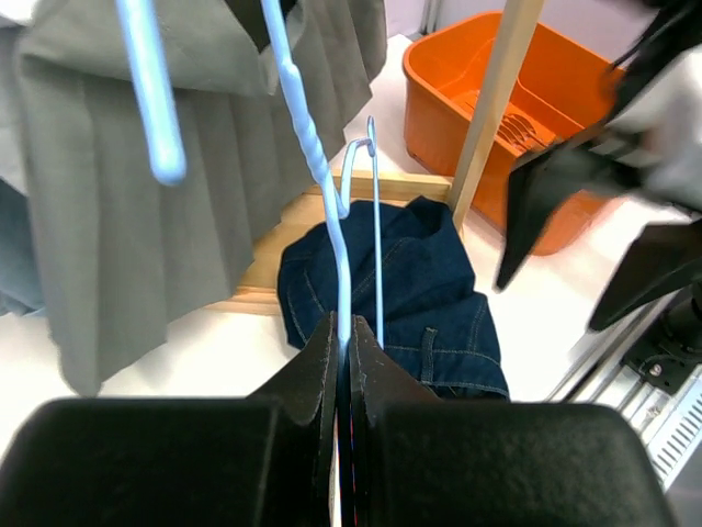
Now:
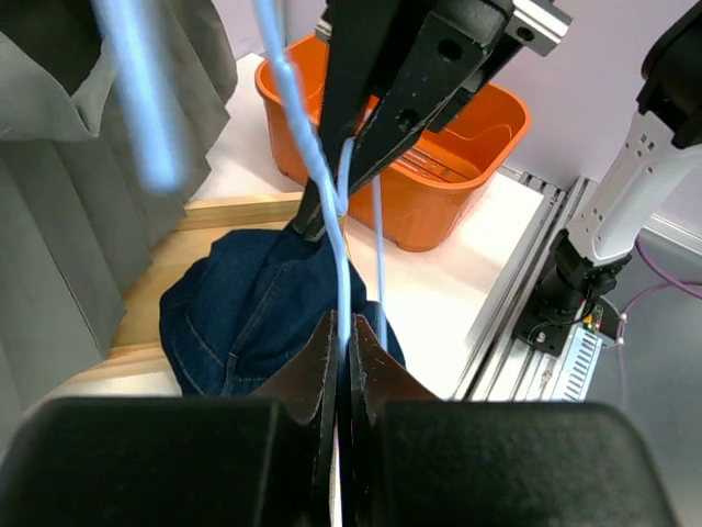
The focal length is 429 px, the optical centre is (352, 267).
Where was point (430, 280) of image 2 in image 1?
[542, 285]
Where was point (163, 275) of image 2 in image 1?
[288, 232]
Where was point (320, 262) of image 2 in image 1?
[436, 244]
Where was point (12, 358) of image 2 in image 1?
[167, 276]
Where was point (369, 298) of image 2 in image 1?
[476, 288]
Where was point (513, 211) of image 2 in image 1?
hidden
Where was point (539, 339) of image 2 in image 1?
[653, 372]
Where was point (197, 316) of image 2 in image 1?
[315, 273]
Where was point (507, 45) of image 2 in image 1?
moved
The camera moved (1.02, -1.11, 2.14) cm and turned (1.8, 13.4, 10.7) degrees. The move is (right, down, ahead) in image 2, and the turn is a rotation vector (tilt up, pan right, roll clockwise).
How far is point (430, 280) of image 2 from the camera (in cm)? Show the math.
Same point in image 1: (542, 285)
Lens distortion: small
With the camera's turn undone = (542, 285) rotated by (-1.8, -13.4, -10.7) degrees = (433, 273)
Shift in y = 273 - 280 = -7 px, too small to triangulate
Estimated depth: about 65.1 cm
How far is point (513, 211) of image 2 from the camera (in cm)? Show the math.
Same point in image 1: hidden, so can't triangulate
Estimated depth: about 75.8 cm
